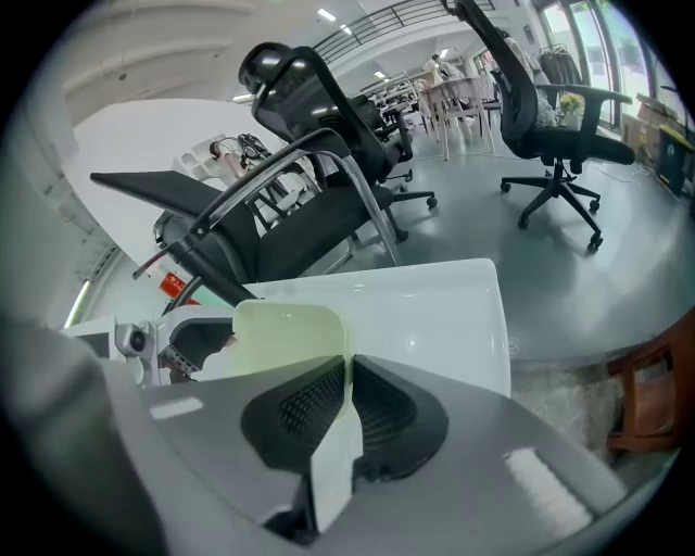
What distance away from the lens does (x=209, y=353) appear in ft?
0.476

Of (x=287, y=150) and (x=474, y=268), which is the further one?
(x=287, y=150)

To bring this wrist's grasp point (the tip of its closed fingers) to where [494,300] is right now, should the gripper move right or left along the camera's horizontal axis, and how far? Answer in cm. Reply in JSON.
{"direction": "right", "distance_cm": 12.5}

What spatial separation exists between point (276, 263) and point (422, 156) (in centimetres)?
210.0

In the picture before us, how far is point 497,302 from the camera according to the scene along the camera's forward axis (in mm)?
106

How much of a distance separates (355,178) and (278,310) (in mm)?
330

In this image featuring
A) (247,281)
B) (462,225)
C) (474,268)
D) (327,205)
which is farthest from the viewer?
(462,225)

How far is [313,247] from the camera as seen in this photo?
1.286 feet

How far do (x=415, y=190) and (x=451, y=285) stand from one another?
4.342ft

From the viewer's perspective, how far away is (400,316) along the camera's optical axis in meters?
0.148

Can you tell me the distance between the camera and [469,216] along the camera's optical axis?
2.507 ft

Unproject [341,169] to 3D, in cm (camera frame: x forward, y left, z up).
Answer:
(66.5, 4.4, 47.3)

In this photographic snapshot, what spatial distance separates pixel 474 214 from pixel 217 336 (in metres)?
1.107

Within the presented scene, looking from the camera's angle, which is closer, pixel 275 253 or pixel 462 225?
pixel 275 253

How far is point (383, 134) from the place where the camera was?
209.1 cm

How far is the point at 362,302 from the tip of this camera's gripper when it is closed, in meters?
0.076

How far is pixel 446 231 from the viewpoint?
0.787 meters

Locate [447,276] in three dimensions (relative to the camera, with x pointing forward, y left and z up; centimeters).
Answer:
(13.9, -8.9, -0.2)

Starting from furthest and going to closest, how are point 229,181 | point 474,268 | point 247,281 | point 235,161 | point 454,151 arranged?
point 229,181, point 235,161, point 454,151, point 247,281, point 474,268

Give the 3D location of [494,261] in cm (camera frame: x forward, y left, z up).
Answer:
(56.3, -60.6, 5.7)

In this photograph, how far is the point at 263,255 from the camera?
1.646 feet

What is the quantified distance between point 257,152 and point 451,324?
2.572m

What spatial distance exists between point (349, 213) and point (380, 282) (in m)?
0.296

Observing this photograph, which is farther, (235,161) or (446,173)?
(235,161)

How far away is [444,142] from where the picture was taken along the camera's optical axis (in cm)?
118.0

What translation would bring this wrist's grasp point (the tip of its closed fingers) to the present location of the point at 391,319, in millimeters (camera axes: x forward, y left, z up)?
(44, -45, 10)
